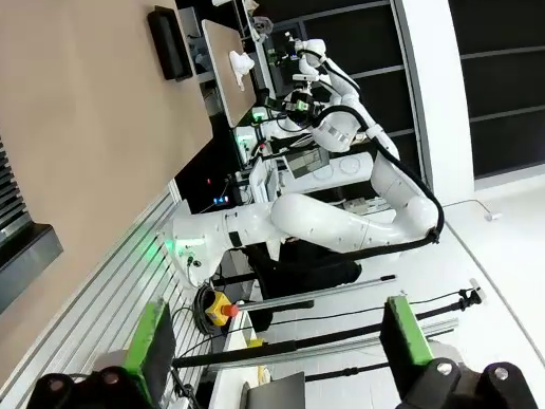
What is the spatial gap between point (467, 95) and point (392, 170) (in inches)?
179.36

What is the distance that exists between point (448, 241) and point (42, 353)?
179.23 inches

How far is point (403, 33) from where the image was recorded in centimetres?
434.6

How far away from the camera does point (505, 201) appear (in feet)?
15.13

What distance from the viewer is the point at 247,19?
370.0cm

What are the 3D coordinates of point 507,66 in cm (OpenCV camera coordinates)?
(331.4, -195.2, 445.3)

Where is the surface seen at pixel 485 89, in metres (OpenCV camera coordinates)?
(2.980, -1.612, 4.632)

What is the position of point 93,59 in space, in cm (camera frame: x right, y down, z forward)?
(-28.0, -22.4, 52.3)

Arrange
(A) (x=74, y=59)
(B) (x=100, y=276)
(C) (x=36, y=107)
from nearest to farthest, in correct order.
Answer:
(C) (x=36, y=107) < (A) (x=74, y=59) < (B) (x=100, y=276)

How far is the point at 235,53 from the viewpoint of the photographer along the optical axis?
87.91 inches

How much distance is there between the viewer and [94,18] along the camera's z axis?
53.5 cm

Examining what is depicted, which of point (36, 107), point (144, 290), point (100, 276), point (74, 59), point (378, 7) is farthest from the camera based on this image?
point (378, 7)

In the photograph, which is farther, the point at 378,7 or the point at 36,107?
the point at 378,7

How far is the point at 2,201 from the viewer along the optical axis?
28.4 centimetres

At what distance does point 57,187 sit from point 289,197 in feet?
2.10

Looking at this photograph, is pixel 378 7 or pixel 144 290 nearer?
pixel 144 290

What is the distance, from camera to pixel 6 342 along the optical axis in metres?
0.27

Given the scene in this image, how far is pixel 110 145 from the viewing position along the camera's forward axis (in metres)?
0.54

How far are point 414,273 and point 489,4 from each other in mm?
3741

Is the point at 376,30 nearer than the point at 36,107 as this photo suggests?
No

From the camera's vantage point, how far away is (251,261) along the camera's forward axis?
275.6 cm

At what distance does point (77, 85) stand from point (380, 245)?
0.77 m

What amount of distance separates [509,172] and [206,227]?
5.54 m
